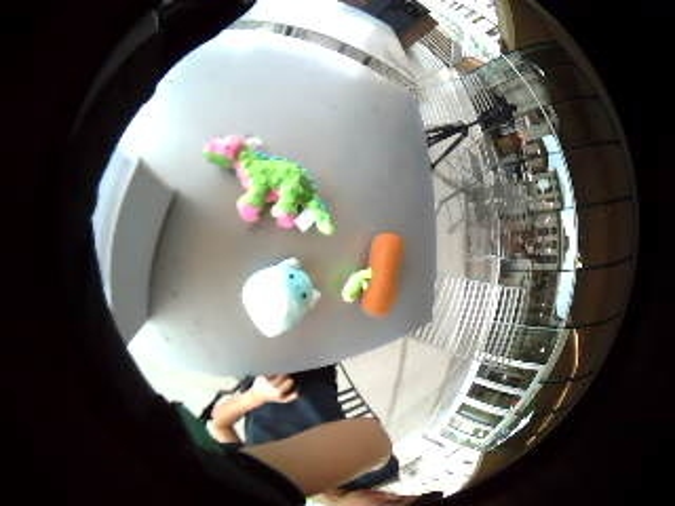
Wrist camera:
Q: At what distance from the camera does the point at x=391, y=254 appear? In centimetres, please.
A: 37.3 centimetres
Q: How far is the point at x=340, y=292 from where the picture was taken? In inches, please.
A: 14.9 inches
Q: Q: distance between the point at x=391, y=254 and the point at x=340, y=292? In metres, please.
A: 0.153 metres
